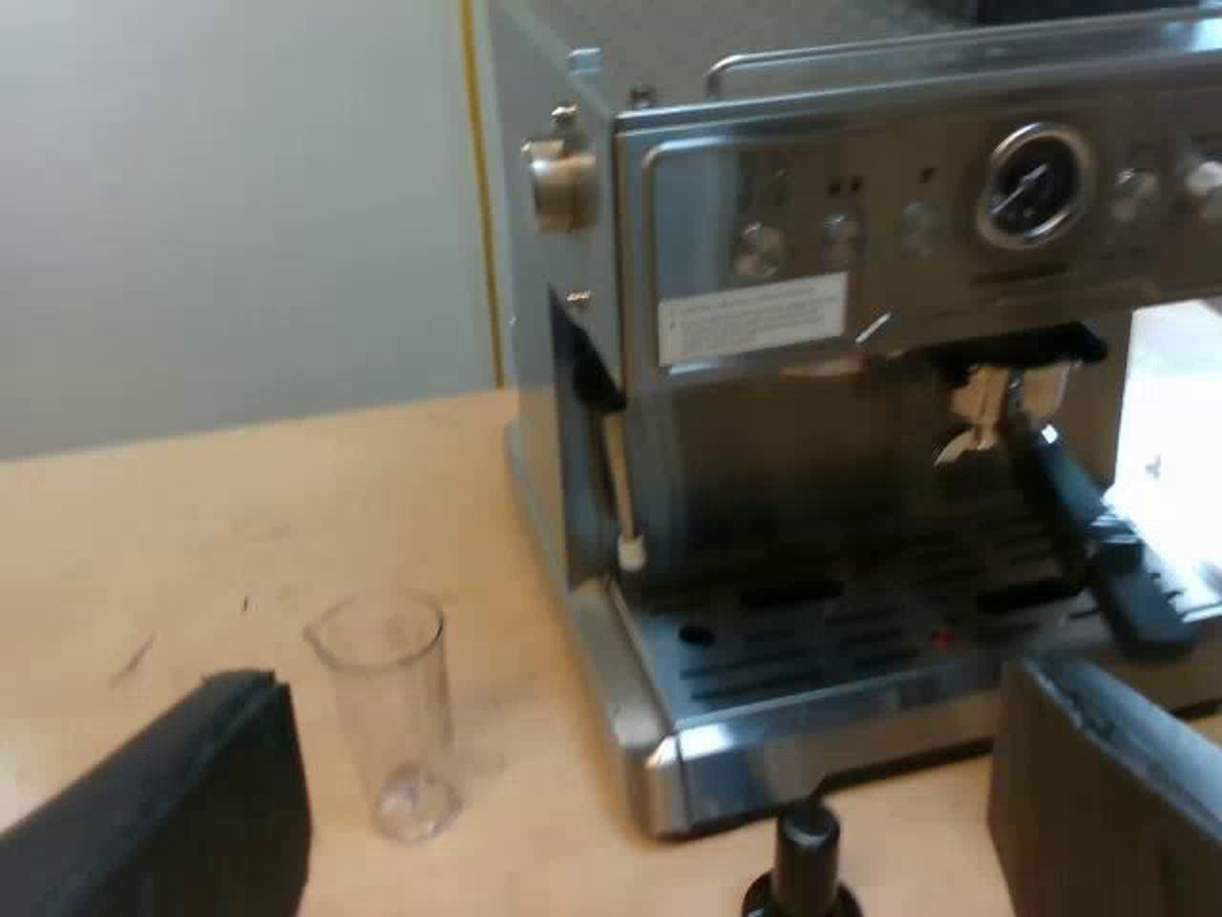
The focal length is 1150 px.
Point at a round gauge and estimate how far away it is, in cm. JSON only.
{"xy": [1041, 170], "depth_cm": 40.4}
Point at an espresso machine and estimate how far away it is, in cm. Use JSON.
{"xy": [837, 247], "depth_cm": 39.7}
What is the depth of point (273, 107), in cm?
112.5
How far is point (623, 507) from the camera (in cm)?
54.2
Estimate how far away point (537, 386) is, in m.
0.586
